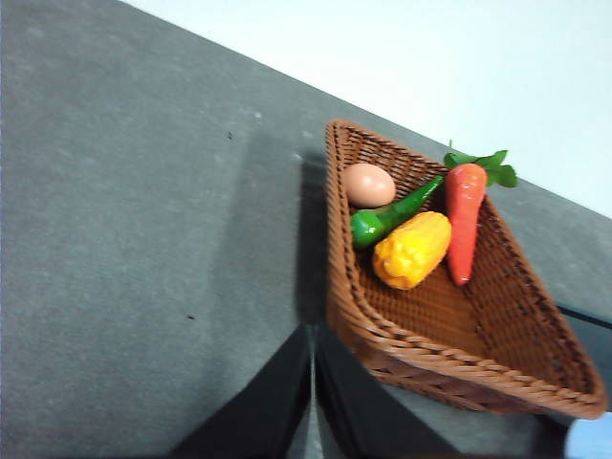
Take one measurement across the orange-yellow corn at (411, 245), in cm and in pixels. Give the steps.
Real size ≈ 4.4 cm
Endpoints: (397, 228), (432, 271)
Size in the image = sqrt((432 - 397)^2 + (271 - 228)^2) = 55 px
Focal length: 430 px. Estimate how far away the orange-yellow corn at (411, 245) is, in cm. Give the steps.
Distance = focal length * real size / size in the image = 430 * 4.4 / 55 = 34.4 cm
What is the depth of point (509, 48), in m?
0.71
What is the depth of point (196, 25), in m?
0.67
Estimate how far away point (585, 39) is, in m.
0.70
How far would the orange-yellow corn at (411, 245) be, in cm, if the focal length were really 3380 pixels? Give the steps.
Distance = focal length * real size / size in the image = 3380 * 4.4 / 55 = 270.4 cm
